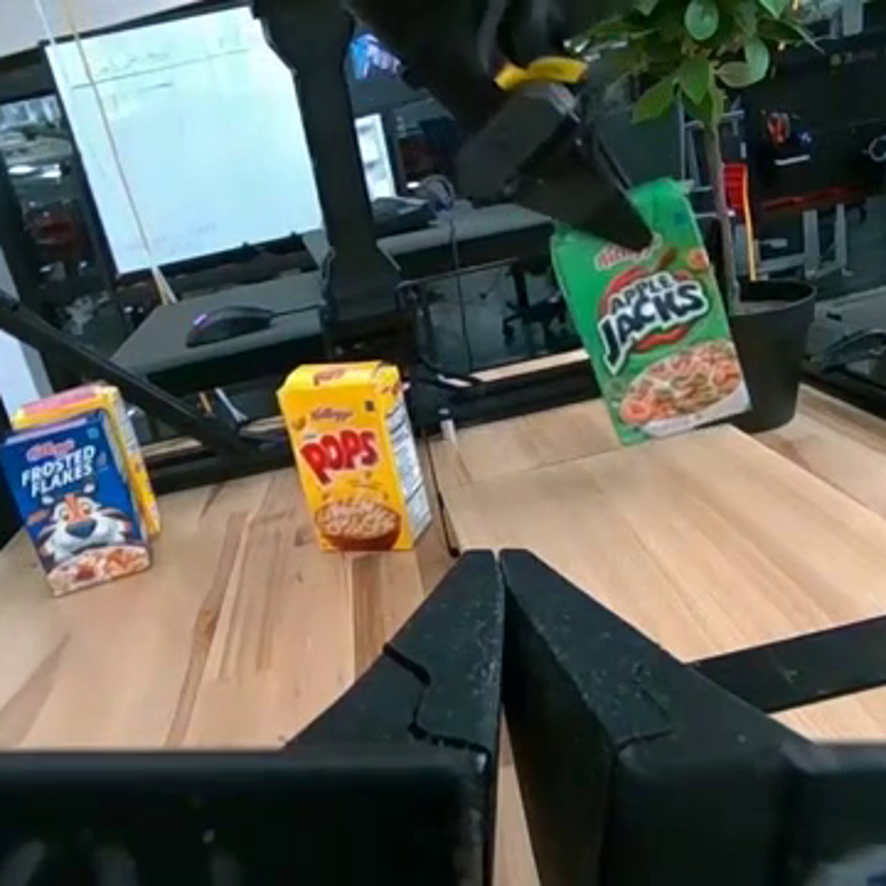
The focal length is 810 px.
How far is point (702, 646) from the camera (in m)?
0.328
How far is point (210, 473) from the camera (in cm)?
76.6
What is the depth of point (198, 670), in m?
0.463
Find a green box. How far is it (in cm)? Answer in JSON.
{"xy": [646, 303], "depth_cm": 44.3}
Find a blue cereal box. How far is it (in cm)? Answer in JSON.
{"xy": [60, 463], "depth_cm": 56.8}
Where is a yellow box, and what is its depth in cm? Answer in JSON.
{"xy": [350, 431], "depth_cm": 53.3}
